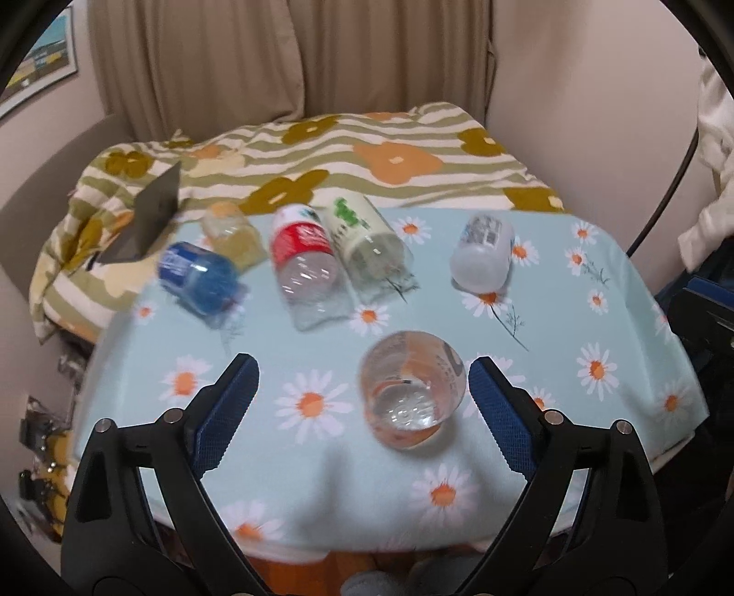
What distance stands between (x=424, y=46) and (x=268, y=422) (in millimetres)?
1658

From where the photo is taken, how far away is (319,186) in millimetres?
726

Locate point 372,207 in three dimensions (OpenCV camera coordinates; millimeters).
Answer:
(8, -80, 300)

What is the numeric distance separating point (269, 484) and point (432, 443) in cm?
13.4

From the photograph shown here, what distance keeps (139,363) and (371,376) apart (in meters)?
0.277

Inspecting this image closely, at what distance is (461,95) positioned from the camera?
48.54 inches

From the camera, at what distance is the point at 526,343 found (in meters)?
0.245

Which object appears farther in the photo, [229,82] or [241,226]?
[229,82]

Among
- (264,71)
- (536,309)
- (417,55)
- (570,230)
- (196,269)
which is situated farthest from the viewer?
(417,55)

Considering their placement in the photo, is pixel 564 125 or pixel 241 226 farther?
pixel 564 125

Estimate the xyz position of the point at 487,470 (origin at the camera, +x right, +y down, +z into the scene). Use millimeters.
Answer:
(97, 150, 171)

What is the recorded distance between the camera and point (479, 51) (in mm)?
979

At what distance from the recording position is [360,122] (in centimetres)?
105.9

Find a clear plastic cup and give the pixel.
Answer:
(410,392)

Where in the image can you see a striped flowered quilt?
(368, 156)

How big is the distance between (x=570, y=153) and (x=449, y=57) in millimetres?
894

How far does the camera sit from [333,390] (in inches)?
8.93

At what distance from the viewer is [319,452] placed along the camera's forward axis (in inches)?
7.51

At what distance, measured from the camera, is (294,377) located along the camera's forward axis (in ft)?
0.771
